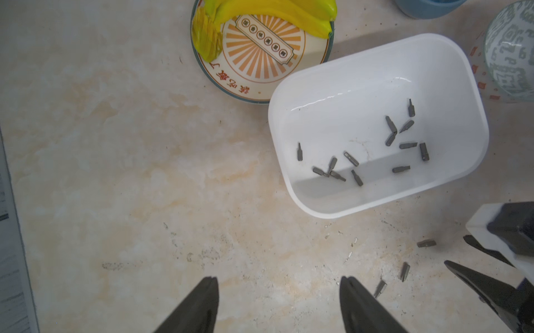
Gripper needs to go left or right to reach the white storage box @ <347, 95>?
Hmm, right.
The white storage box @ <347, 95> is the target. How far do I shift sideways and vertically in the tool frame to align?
Move 0.112 meters to the right and 0.058 meters up.
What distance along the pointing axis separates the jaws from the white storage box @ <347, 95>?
About 0.230 meters.
